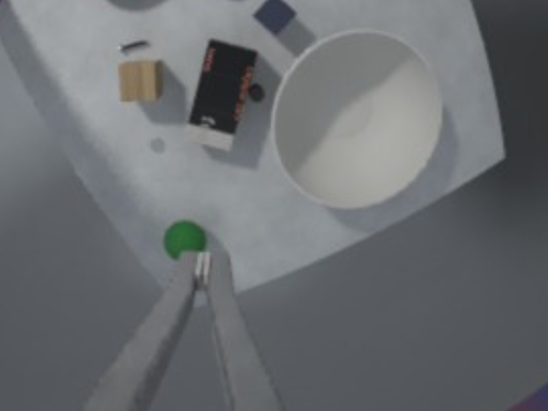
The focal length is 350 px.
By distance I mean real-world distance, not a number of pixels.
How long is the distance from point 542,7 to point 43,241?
7.364 ft

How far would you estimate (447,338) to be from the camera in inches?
70.41

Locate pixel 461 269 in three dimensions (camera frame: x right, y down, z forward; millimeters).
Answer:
(906, 339, 1502)

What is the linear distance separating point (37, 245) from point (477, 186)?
1824 mm

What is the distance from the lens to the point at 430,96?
35.2 centimetres

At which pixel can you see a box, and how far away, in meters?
(221, 94), 0.345 meters

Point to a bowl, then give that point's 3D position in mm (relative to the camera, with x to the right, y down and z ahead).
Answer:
(357,119), at (106, -105, 413)

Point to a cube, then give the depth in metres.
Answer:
(141, 80), 0.324 metres

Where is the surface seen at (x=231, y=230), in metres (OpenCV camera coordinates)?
(-0.059, 0.036, 0.476)

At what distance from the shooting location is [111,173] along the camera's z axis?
415mm

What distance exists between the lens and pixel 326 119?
0.409m

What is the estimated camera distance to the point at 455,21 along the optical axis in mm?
367

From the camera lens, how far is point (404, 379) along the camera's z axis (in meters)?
1.947

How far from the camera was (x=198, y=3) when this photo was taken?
32.7 centimetres

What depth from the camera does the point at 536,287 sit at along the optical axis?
1.754m
